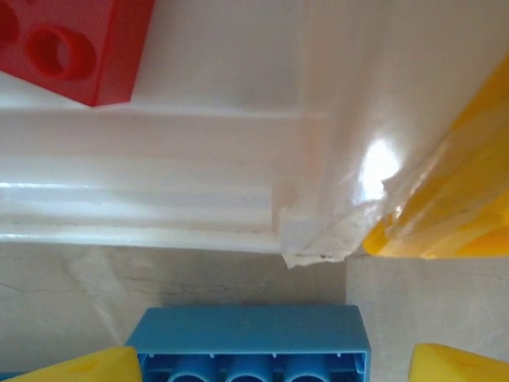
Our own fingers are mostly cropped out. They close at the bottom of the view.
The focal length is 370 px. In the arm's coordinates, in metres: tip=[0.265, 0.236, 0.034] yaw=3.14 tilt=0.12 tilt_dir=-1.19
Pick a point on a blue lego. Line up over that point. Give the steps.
Blue lego: pixel (231, 371)
Going straight down, the gripper lands at: (273, 357)
Error right in the image ≈ -0.011 m
Error up in the image ≈ -0.003 m
Image right, in the arm's axes = (cos(yaw), sin(yaw)) = (cos(3.14), sin(3.14)) = (-1.000, 0.002)
Image up, in the arm's axes = (-sin(yaw), cos(yaw)) = (-0.002, -1.000)
Move = error right × image right + error up × image up = -0.011 × (-1.000, 0.002) + (-0.003) × (-0.002, -1.000) = (0.011, 0.003) m
Goal = tip + move = (0.265, 0.236) + (0.011, 0.003) = (0.276, 0.239) m
Distance to move = √(0.011² + 0.003²) = 0.011 m
Lined up before the move (within 0.02 m)? 0.011 < 0.02, so yes
